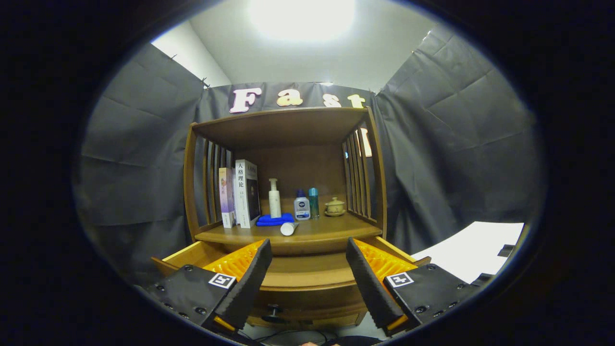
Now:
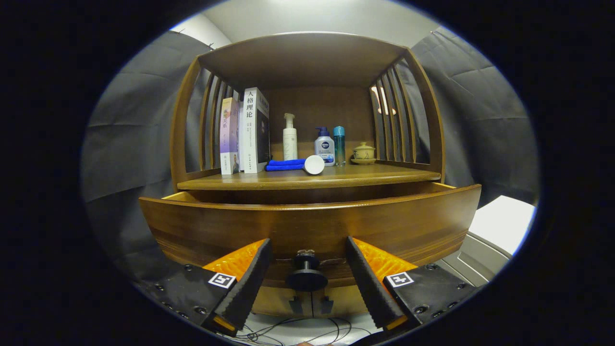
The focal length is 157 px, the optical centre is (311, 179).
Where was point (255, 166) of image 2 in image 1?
[248, 223]
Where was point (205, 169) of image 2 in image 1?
[211, 222]
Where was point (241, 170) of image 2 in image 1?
[238, 223]
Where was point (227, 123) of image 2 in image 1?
[224, 190]
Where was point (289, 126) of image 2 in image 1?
[273, 188]
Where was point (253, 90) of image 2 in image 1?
[242, 162]
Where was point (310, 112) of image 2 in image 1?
[291, 170]
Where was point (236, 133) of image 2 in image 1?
[232, 197]
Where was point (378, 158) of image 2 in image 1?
[349, 208]
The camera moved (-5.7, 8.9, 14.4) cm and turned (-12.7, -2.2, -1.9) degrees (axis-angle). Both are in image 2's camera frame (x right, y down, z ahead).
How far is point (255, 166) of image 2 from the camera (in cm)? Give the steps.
In image 1: (248, 223)
Lens distortion: too large to triangulate
Depth ~ 37.6 cm
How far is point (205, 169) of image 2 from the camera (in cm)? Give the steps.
In image 1: (211, 222)
Lens distortion: too large to triangulate
Depth ~ 34.5 cm
